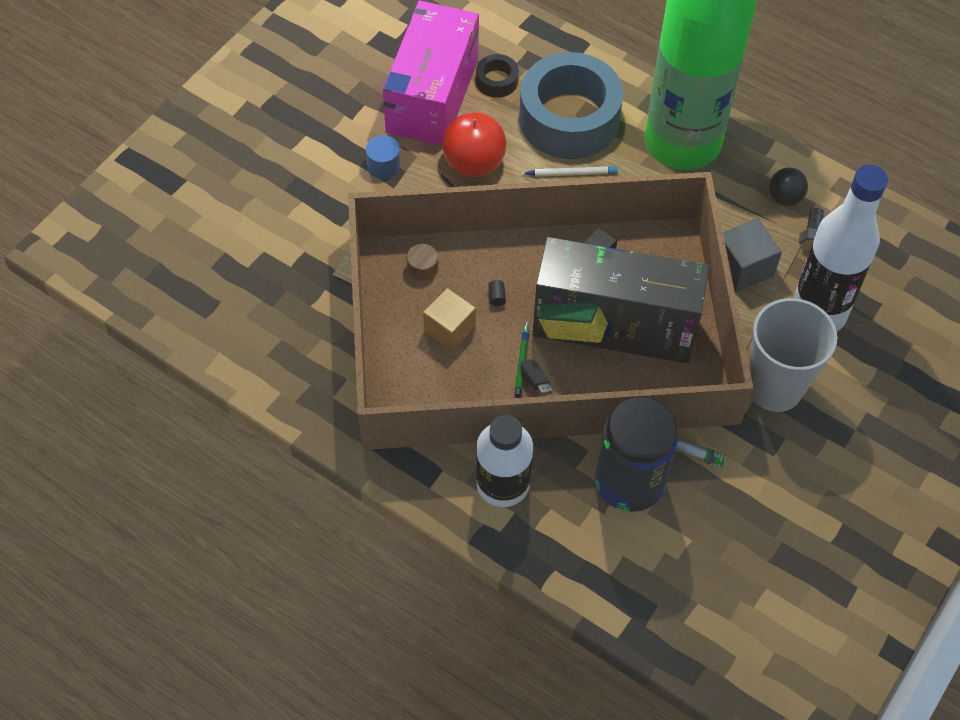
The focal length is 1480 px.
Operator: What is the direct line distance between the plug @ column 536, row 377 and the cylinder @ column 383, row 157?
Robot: 0.3 m.
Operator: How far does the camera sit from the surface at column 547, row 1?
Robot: 2.8 m.
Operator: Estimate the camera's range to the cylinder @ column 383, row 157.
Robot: 1.6 m.
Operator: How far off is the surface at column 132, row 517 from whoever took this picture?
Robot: 2.2 m.
